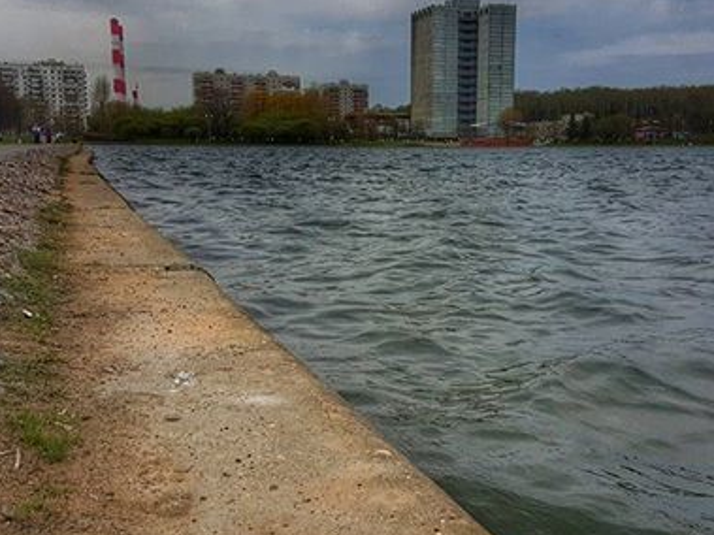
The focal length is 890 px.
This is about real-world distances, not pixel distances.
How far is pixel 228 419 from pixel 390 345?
352 centimetres

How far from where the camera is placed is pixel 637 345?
738 centimetres

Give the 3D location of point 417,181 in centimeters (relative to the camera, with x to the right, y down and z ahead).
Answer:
(276, -391, 4072)

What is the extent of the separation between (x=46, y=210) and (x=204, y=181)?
931 inches

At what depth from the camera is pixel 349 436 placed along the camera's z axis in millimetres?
3856

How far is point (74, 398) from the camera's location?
4.37 m

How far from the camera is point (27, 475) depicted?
3.28 meters

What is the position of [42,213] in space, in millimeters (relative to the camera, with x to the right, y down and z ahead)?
(-4789, -821, 13988)

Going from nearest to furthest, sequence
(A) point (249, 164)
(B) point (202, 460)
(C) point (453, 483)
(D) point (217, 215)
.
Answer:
1. (B) point (202, 460)
2. (C) point (453, 483)
3. (D) point (217, 215)
4. (A) point (249, 164)

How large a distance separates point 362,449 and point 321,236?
1328cm

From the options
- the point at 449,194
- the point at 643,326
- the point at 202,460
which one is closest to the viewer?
the point at 202,460

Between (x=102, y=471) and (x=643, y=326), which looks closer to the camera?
(x=102, y=471)

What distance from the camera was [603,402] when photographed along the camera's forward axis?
5817 millimetres

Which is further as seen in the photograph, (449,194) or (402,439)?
(449,194)

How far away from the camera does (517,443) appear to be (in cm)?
496

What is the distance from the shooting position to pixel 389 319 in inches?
339

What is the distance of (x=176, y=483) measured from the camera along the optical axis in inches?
132

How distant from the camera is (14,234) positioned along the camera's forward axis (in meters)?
9.94

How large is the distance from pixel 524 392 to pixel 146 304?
2.94 metres

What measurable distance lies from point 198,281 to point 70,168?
97.7 feet

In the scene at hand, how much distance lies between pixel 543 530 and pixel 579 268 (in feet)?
28.9

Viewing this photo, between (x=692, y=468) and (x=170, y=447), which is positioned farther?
(x=692, y=468)

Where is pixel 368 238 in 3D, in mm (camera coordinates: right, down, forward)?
(215, -539, 16517)
